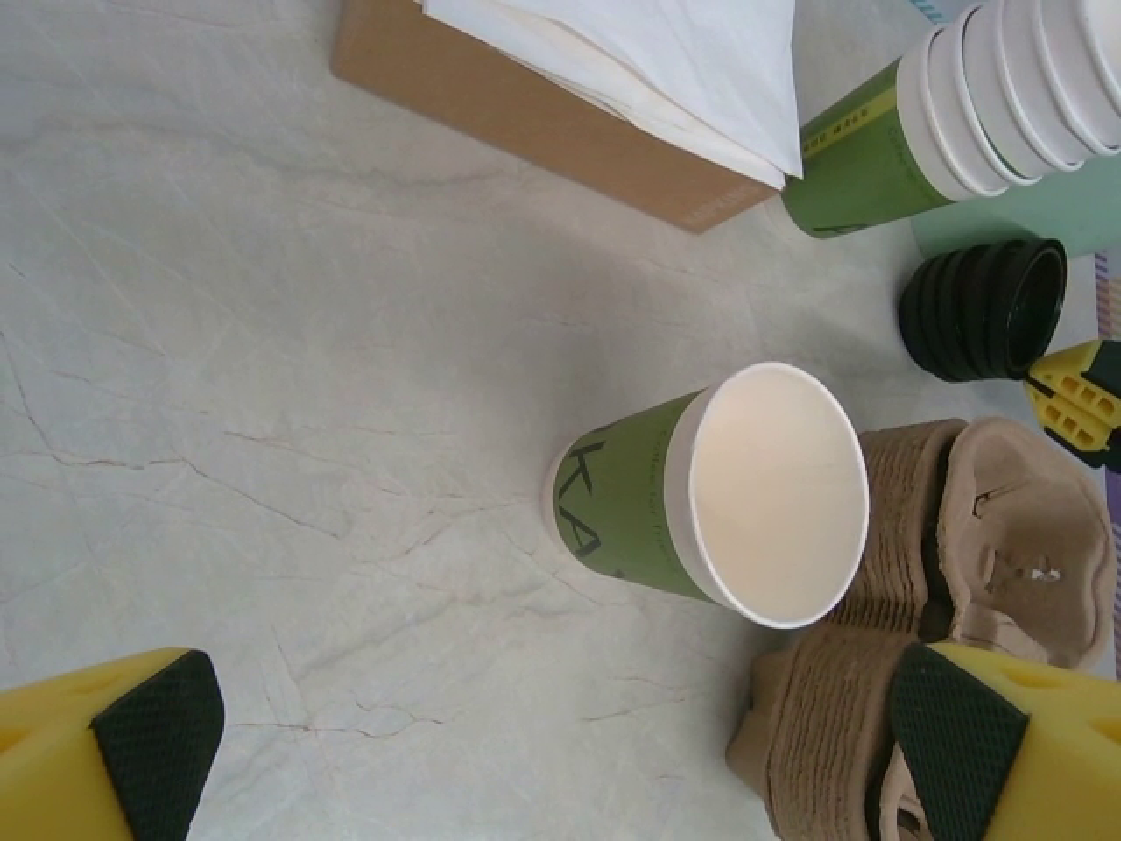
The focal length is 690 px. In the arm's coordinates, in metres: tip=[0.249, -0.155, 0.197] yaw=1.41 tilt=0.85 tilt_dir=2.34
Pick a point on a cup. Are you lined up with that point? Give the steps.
Cup: at (722, 494)
Where the gripper would land if lowered vertically: (264, 606)
Gap right in the picture: about 0.171 m
Gap up in the picture: about 0.043 m
Picture right, in the arm's axes = (cos(yaw), sin(yaw)) = (cos(1.41), sin(1.41)) = (0.160, 0.987)
Picture up, in the arm's axes = (-sin(yaw), cos(yaw)) = (-0.987, 0.160)
Move = gap right * picture right + gap up * picture up = 0.171 * (0.160, 0.987) + 0.043 * (-0.987, 0.160) = (-0.015, 0.176) m
Target = tip + move = (0.249, -0.155) + (-0.015, 0.176) = (0.234, 0.021) m
Distance to move = sqrt((-0.015)^2 + 0.176^2) = 0.177 m
Lined up (within 0.02 m)? 0.177 >= 0.02, so no
